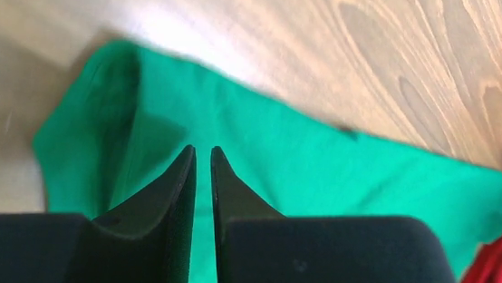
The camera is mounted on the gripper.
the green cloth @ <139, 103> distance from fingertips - 4 centimeters
